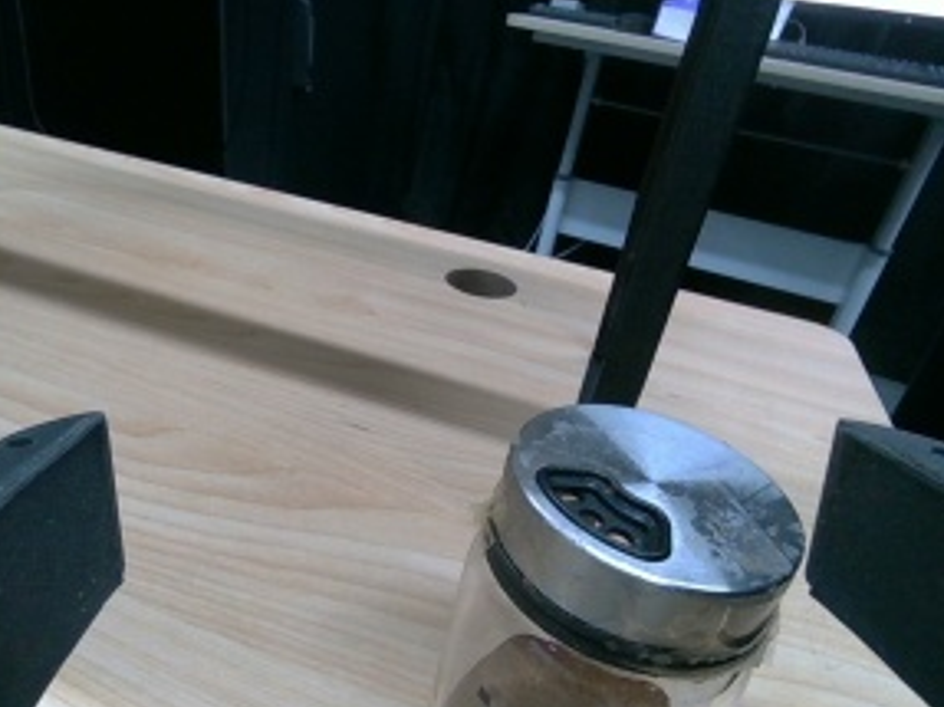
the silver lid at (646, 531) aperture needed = 5 centimeters
